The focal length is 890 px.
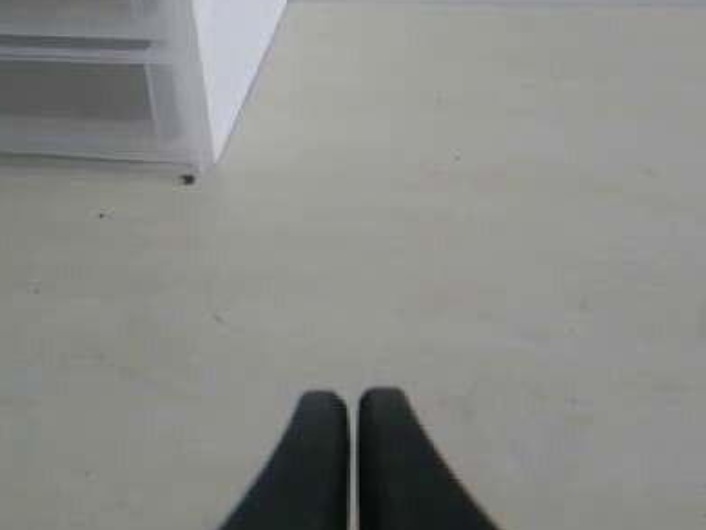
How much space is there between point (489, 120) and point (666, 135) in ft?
0.33

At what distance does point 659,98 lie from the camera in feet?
1.78

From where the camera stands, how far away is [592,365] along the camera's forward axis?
1.214 ft

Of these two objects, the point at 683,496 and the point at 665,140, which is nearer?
the point at 683,496

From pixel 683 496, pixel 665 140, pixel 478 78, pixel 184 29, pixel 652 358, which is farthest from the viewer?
pixel 478 78

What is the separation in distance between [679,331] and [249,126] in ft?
0.89

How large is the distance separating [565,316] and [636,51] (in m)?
0.28

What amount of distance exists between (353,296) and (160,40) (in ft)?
0.54

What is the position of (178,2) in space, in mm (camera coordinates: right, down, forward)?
(-85, -129, 434)

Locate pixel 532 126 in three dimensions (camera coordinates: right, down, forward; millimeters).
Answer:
(105, -82, 521)

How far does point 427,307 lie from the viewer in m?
0.40

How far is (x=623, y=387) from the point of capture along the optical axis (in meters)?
0.36

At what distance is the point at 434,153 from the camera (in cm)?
50.1

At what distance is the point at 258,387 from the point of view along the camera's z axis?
366mm

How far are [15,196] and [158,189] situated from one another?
0.07m

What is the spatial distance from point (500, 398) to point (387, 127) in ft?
0.71

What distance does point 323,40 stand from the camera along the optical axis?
0.62 metres

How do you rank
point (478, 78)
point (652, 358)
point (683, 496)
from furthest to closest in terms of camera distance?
point (478, 78) > point (652, 358) > point (683, 496)

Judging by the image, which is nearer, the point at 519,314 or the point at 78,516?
the point at 78,516

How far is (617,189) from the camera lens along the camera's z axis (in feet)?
1.53

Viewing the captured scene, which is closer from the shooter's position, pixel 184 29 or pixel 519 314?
pixel 519 314

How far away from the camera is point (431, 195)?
468 mm

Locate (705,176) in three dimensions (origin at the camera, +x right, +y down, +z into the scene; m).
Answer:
(0.187, -0.047, 0.474)
